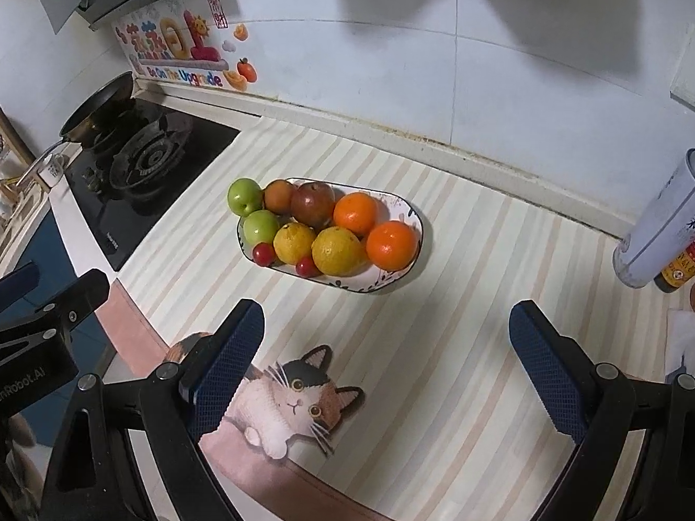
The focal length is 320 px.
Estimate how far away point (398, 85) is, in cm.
43.2
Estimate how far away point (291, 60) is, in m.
0.490
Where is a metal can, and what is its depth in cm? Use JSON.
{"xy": [662, 232], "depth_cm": 27.3}
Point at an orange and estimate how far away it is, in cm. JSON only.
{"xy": [391, 241], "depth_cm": 37.0}
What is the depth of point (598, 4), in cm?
21.0
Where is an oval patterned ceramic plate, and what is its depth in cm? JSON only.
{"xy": [371, 279], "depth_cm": 39.4}
